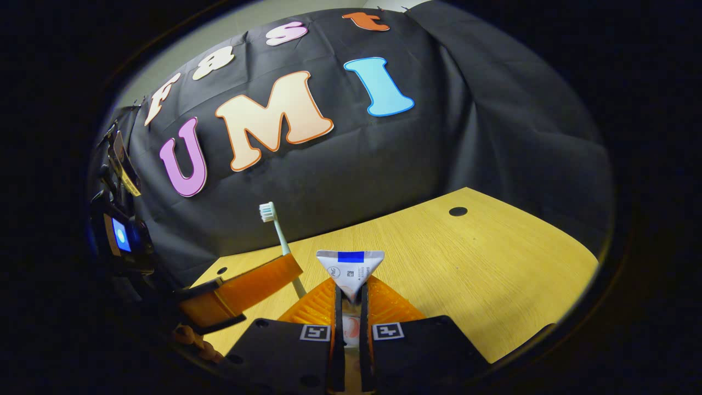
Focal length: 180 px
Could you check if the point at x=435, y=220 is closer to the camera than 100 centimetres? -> yes
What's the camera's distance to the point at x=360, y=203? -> approximately 54.8 centimetres
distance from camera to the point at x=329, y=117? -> approximately 46.5 centimetres
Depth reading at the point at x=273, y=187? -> approximately 50.4 centimetres
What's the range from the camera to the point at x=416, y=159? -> approximately 52.5 centimetres
